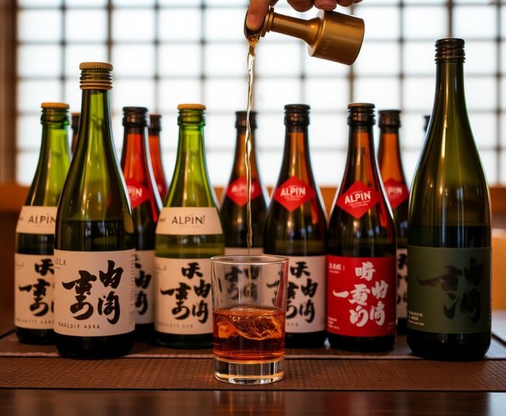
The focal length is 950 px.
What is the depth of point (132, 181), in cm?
105.4
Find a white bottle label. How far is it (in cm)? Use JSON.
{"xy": [94, 292], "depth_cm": 89.0}
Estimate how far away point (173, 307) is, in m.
0.954
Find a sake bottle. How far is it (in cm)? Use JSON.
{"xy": [449, 227], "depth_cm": 91.4}
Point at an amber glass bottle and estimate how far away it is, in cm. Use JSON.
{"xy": [362, 248], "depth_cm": 98.2}
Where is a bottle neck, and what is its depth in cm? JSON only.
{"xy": [450, 92], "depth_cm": 94.3}
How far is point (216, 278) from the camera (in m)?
0.837
